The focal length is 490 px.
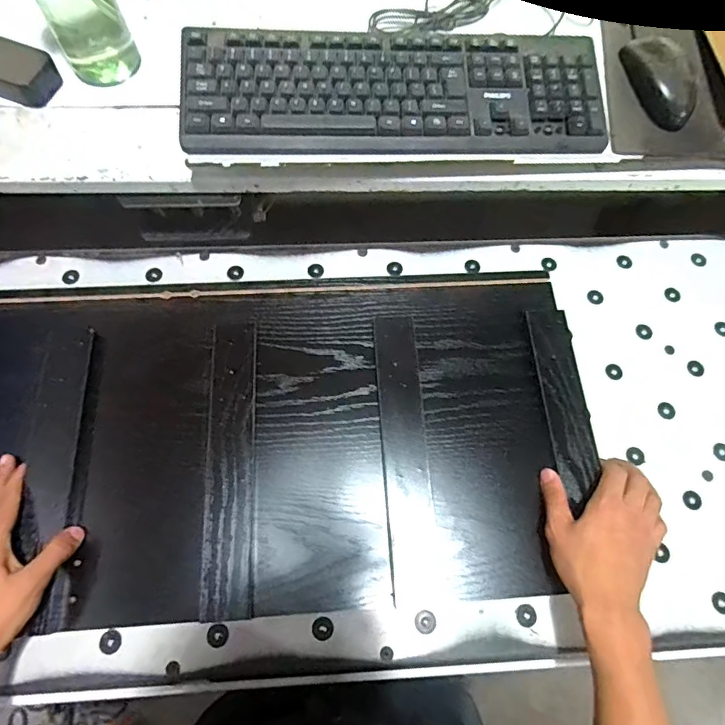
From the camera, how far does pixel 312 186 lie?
0.524 m

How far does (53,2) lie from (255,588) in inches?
24.49

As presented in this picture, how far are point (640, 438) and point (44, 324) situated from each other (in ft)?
2.245

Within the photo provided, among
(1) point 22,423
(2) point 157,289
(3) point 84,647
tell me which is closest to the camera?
(3) point 84,647

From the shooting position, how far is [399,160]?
50.3 cm

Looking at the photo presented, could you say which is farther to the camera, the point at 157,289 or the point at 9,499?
the point at 157,289

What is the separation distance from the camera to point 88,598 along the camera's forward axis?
18.15 inches

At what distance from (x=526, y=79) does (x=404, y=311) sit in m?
0.274

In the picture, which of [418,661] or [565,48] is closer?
[418,661]

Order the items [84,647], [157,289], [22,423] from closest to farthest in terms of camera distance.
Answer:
[84,647]
[22,423]
[157,289]

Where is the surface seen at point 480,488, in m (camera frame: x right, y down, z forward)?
(0.124, 0.132, 0.507)

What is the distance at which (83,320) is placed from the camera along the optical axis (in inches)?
21.40

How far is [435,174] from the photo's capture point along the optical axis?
1.713ft

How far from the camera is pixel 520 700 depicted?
1.192 metres

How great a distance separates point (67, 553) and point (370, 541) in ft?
0.922

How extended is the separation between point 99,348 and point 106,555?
0.216 m

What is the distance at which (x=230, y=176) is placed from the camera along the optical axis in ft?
1.663

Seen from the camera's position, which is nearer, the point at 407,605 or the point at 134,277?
the point at 407,605

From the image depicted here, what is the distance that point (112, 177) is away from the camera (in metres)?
0.510

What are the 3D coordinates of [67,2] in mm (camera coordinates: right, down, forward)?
(-307, -375, 506)

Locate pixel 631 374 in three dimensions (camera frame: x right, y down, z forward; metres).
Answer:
(0.317, 0.014, 0.573)

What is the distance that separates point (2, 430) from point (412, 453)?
1.399ft

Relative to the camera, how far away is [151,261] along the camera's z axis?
60.2cm
